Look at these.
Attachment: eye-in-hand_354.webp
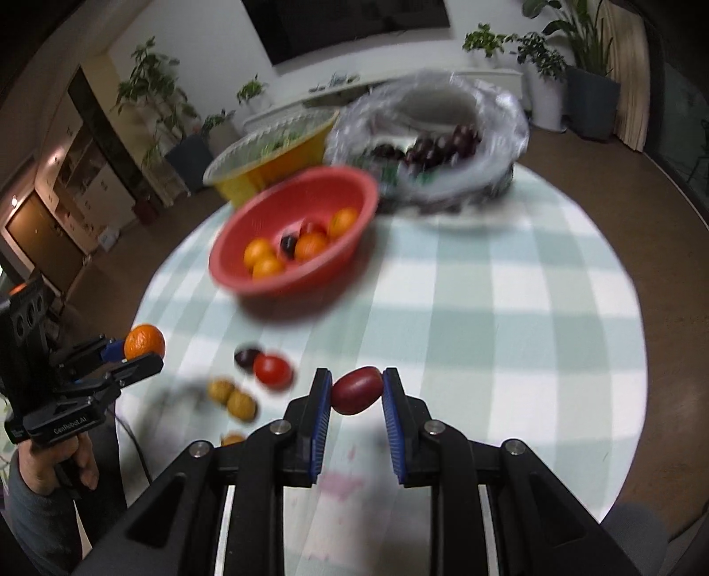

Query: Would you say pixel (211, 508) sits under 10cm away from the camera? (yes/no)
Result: yes
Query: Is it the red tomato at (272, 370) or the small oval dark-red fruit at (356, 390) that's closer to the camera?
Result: the small oval dark-red fruit
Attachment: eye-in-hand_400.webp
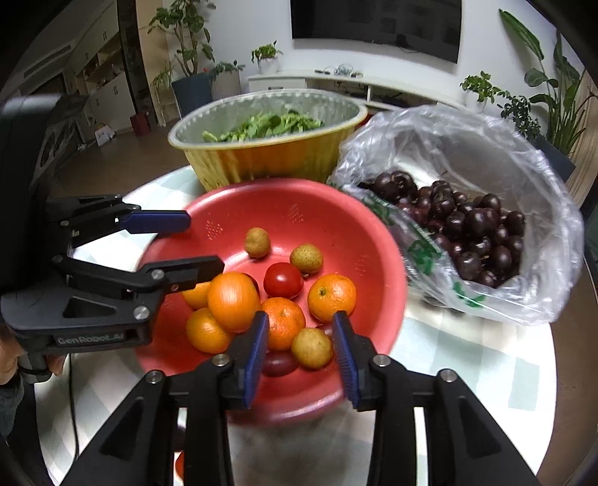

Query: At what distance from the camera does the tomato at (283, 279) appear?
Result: roughly 17.5cm
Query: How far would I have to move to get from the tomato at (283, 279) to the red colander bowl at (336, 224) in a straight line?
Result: roughly 6.4cm
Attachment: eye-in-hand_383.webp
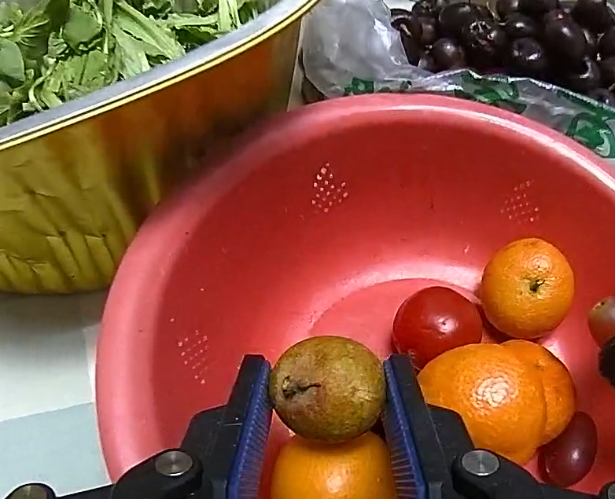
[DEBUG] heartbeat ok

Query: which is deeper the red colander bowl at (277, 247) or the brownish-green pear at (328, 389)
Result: the red colander bowl
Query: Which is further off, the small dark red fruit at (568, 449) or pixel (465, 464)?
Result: the small dark red fruit at (568, 449)
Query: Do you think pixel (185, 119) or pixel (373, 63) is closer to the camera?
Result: pixel (185, 119)
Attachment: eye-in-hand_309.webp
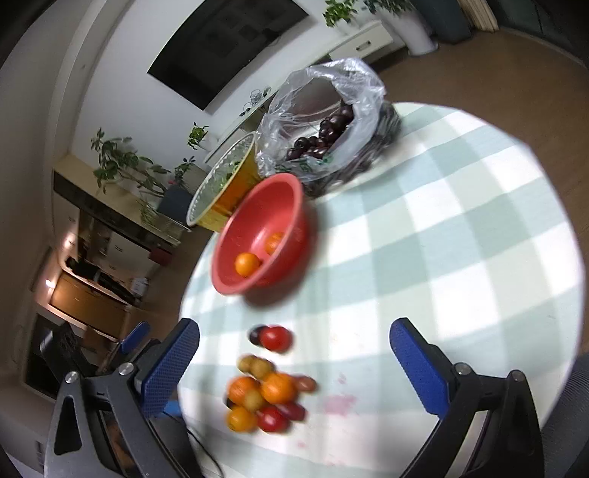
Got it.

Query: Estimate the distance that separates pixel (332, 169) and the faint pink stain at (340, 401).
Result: roughly 26.2cm
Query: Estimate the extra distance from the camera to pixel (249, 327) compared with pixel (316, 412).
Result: roughly 13.3cm
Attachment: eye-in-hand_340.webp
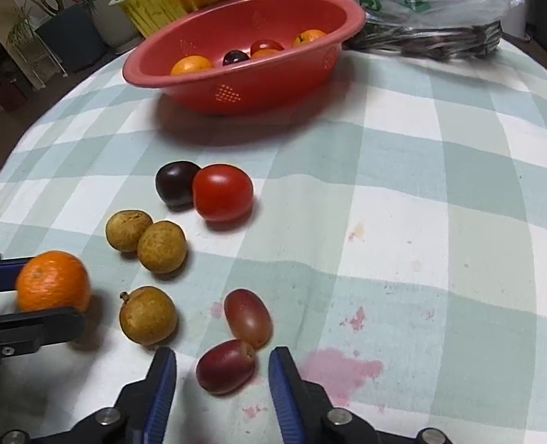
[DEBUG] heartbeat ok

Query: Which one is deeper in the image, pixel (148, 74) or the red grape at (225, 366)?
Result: pixel (148, 74)
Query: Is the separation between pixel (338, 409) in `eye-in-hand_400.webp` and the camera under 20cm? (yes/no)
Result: yes
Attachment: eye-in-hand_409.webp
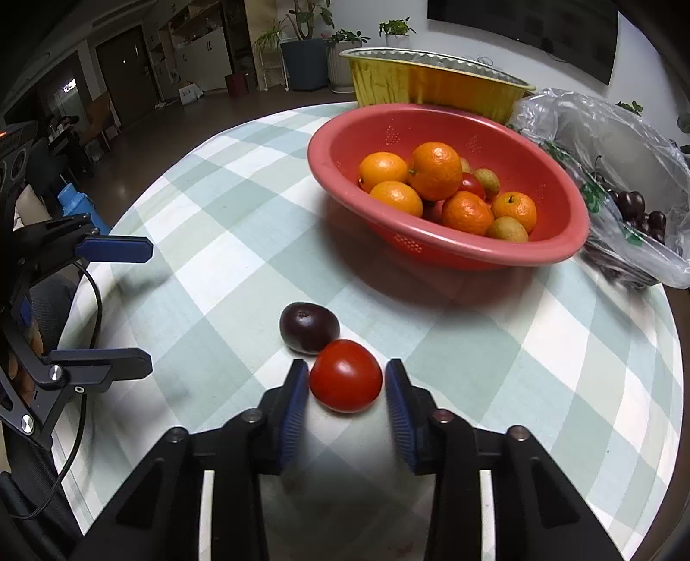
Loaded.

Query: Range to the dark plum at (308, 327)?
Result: roughly 12.0cm
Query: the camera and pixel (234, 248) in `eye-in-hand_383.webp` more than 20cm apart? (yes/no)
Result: no
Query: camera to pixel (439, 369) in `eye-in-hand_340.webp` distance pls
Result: roughly 11.1cm
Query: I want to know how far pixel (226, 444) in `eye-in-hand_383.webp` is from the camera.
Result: roughly 8.6cm
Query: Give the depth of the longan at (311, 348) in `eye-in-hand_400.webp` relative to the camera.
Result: roughly 13.3cm
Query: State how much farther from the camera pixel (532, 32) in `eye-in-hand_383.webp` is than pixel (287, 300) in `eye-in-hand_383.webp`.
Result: roughly 7.7cm
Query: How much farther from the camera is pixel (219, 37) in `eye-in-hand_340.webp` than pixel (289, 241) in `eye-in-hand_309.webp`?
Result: 4.1cm
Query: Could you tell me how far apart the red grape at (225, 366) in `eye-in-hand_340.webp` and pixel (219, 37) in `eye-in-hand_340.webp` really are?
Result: roughly 31.0cm
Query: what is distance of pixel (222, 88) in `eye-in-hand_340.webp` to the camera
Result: roughly 19.4cm
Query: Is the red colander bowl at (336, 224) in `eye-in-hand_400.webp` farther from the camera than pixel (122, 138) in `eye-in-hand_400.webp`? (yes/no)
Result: no
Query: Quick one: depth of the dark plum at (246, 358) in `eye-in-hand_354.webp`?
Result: roughly 22.1cm
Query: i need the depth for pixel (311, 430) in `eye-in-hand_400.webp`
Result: roughly 12.8cm
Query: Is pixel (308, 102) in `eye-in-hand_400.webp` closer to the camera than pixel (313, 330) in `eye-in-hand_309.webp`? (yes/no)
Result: no
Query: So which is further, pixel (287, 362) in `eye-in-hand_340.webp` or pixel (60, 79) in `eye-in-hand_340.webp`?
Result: pixel (60, 79) in `eye-in-hand_340.webp`
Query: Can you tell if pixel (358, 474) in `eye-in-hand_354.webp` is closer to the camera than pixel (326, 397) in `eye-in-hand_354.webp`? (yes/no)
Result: no
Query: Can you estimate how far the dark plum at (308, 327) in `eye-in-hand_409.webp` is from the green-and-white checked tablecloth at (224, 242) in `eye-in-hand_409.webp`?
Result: roughly 11.3cm
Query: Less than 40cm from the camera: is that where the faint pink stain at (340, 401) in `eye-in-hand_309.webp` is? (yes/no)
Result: yes
